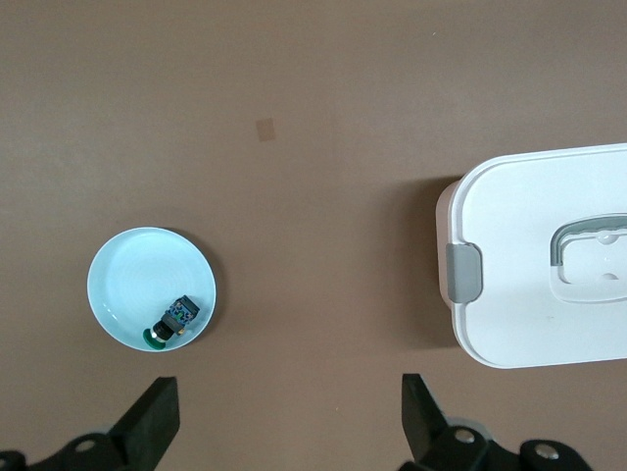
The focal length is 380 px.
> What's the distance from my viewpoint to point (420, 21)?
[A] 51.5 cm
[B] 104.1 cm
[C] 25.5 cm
A
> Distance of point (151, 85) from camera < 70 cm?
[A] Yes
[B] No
A
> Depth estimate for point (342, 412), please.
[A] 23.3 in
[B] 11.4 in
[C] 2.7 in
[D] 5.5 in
A
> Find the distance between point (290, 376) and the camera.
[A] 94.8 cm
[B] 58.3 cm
B
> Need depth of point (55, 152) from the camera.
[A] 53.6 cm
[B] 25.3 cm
A
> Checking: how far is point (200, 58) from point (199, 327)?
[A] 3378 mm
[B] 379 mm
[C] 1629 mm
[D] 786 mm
B
